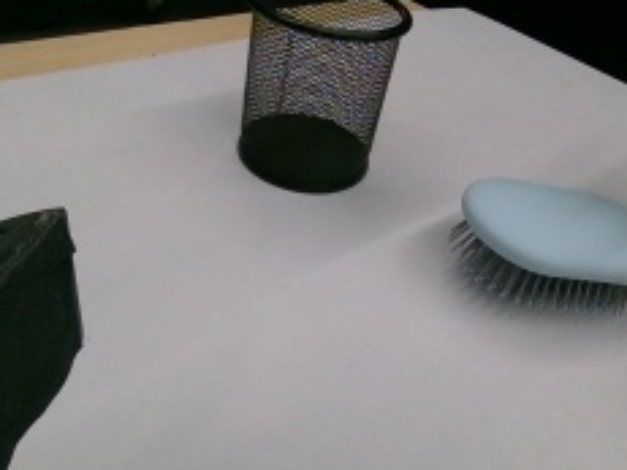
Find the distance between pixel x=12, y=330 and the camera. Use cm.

Roughly 7.2 cm.

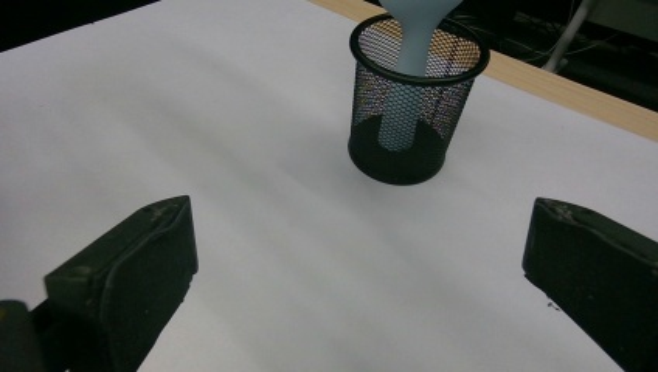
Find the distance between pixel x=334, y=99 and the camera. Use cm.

Roughly 33.9 cm.

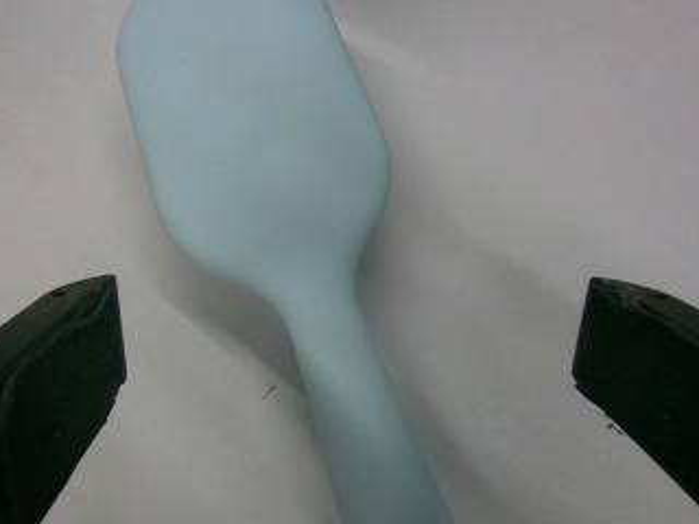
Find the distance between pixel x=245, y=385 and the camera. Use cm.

Roughly 15.1 cm.

